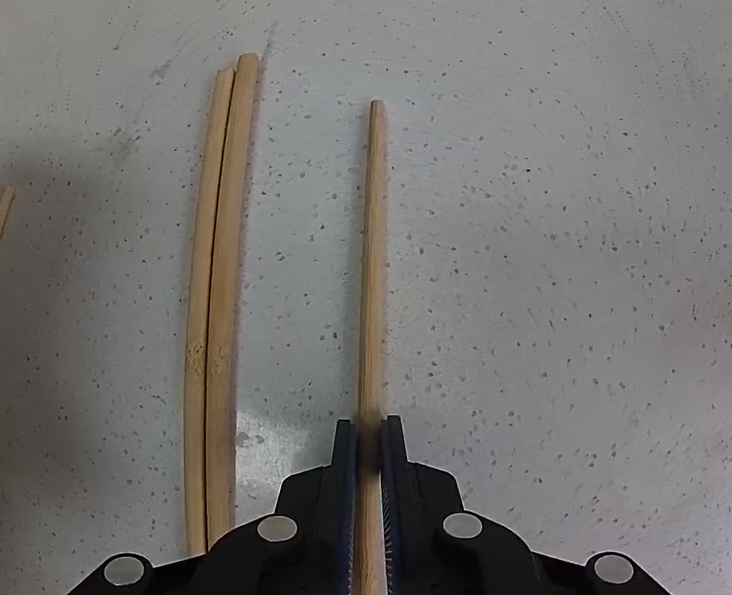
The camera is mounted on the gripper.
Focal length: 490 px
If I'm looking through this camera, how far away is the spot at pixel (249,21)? Roughly 15.8 cm.
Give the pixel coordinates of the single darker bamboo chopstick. (373,257)
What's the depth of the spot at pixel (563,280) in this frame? It's about 13.2 cm away.
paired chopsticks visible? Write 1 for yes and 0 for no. 1
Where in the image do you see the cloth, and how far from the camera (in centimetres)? I can't spot any cloth.
